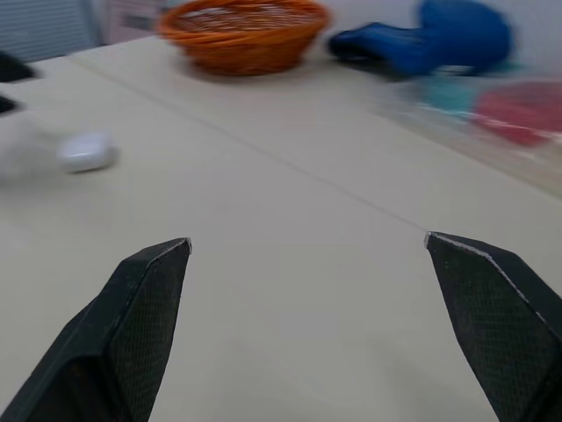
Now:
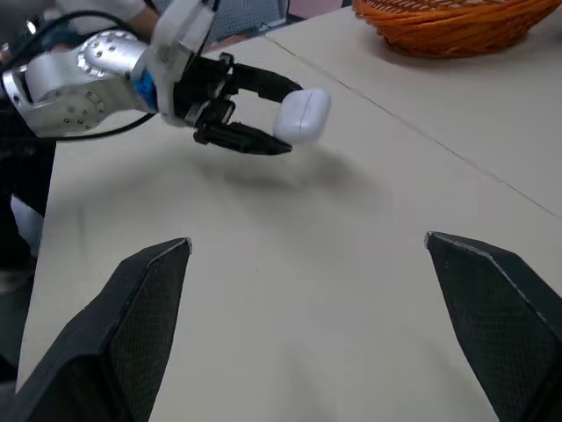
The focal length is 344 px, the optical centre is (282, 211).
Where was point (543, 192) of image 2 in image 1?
[316, 169]
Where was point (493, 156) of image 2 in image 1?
[281, 147]
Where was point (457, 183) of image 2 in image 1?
[253, 170]
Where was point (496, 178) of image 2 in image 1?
[283, 163]
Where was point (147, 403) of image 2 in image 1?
on the gripper
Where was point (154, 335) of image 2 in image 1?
on the gripper
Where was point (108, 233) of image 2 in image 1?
out of view
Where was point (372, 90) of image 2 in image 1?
[180, 103]
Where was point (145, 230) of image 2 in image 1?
out of view
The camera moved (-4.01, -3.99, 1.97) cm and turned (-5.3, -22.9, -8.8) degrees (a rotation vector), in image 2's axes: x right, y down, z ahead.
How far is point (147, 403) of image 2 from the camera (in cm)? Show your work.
Same point in image 1: it moves with the camera, so can't triangulate
Estimated depth ≈ 7.0 cm
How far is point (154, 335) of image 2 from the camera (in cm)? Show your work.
Same point in image 1: it moves with the camera, so can't triangulate
Estimated depth ≈ 7.3 cm
